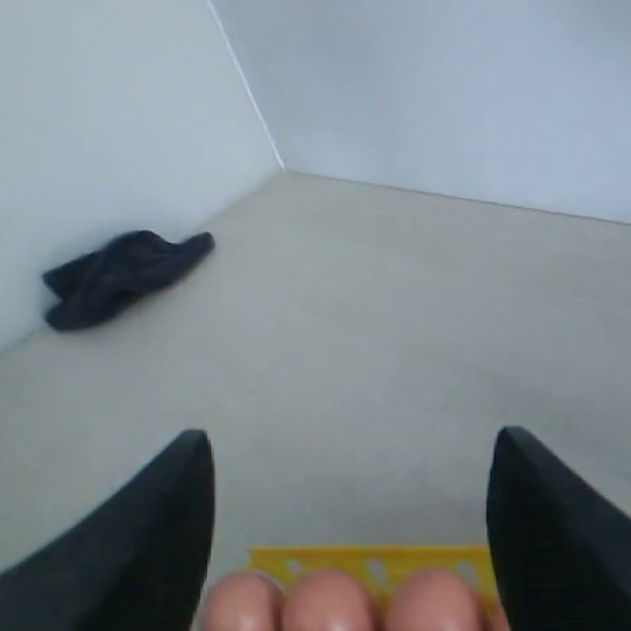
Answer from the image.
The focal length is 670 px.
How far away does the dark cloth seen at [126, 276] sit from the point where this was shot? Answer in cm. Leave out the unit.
76.6
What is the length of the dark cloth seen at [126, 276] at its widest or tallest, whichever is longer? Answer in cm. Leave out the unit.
21.3
